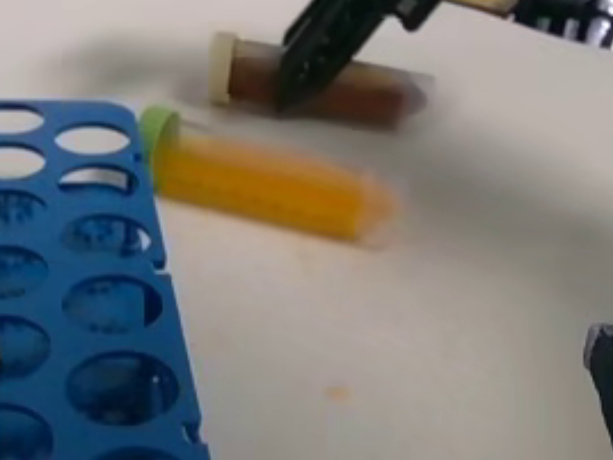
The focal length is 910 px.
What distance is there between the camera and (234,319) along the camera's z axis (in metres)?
0.32

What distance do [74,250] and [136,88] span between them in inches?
8.41

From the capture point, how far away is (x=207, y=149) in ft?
1.24

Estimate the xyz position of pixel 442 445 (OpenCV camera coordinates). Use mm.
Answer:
(41, 66, 276)

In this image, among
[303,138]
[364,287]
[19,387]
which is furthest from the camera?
[303,138]

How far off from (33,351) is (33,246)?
4.6 cm

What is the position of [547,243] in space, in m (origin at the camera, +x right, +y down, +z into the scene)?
(0.100, 0.006, 0.392)

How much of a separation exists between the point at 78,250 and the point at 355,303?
0.11 m

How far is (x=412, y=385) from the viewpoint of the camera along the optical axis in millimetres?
299

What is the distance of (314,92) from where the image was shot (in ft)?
1.50

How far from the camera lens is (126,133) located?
0.33 meters

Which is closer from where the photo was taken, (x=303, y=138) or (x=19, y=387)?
(x=19, y=387)

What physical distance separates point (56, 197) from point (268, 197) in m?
0.11

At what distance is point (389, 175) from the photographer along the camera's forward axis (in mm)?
424

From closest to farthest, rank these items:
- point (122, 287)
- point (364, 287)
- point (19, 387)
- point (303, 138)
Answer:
1. point (19, 387)
2. point (122, 287)
3. point (364, 287)
4. point (303, 138)

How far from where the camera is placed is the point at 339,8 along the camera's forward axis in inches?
17.04

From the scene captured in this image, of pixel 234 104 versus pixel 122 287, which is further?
pixel 234 104

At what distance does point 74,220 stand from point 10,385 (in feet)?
0.26

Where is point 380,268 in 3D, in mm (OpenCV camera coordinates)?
(28, 16, 356)

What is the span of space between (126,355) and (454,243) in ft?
0.62

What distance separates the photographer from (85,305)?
0.25 metres

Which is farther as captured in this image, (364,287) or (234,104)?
(234,104)

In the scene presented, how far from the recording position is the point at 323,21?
43.7 centimetres
